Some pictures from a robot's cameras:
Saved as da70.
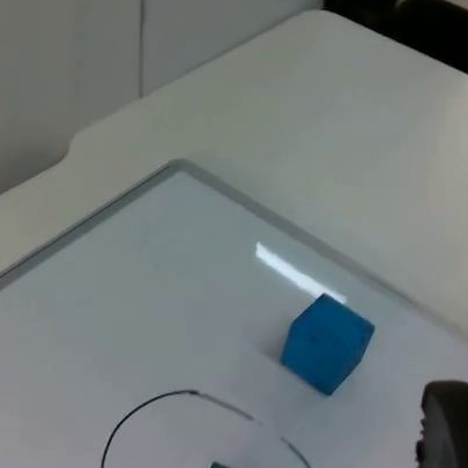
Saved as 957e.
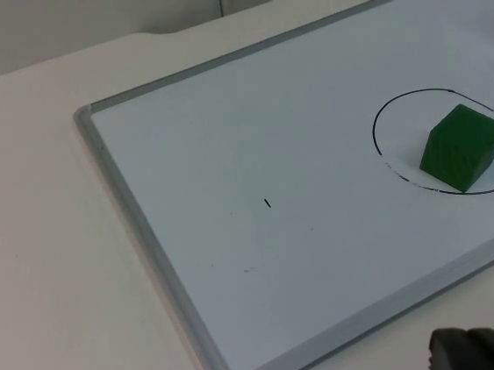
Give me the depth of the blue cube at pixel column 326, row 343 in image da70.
Approx. 547 mm.
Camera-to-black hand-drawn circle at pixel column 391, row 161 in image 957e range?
Approx. 529 mm.
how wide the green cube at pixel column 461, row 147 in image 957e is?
Approx. 66 mm.
